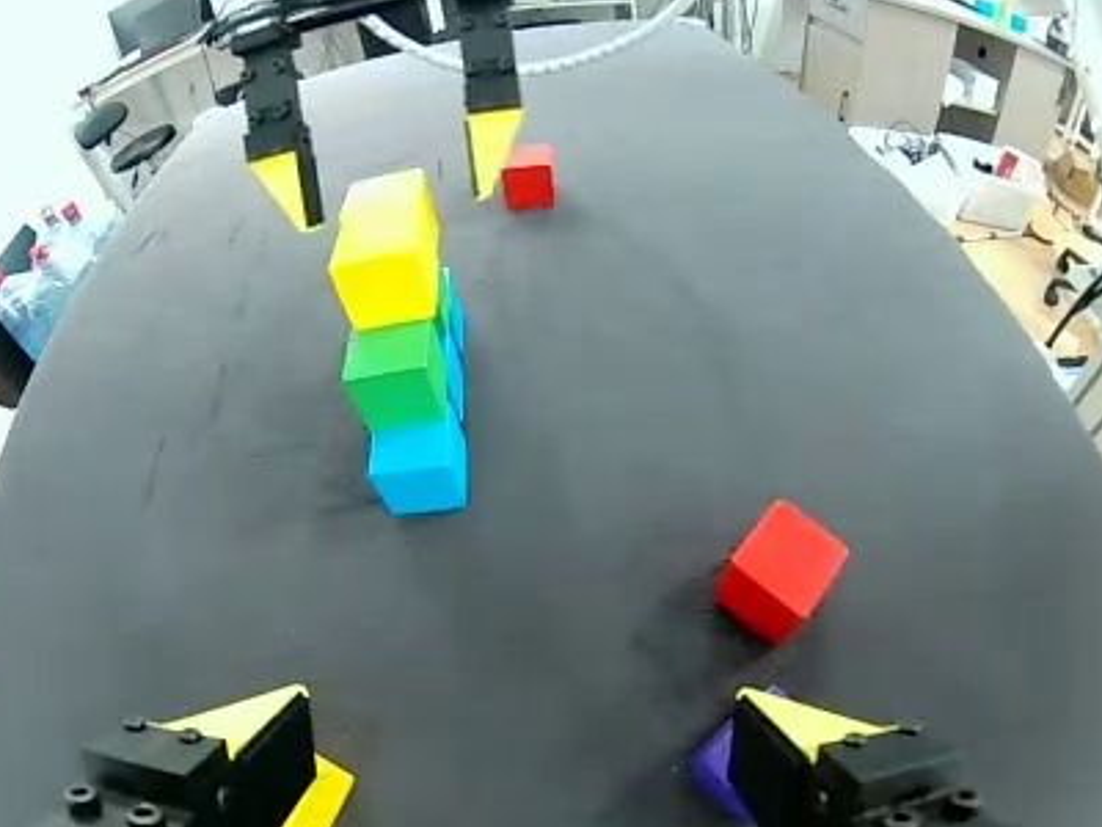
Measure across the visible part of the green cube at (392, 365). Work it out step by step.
Actual size ≈ 3.5 cm
Edge pixels: (387, 328), (401, 427)
Apparent size = √((401 - 387)² + (427 - 328)²) = 100 px
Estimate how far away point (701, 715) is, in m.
0.172
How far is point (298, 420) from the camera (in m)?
0.259
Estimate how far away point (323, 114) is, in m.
0.491
